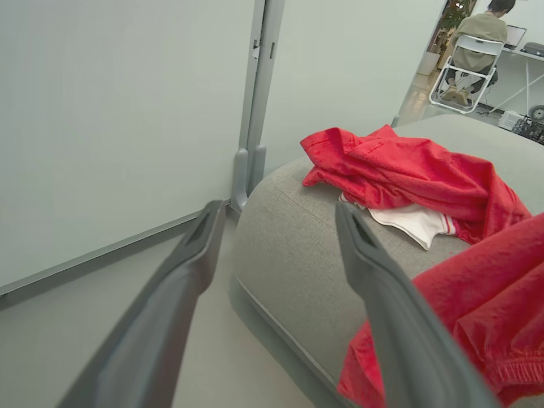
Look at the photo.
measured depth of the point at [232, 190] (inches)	31.1
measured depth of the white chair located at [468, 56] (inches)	103.0
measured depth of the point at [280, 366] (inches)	21.1
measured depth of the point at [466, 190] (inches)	13.0
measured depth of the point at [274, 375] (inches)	20.5
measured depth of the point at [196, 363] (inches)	20.1
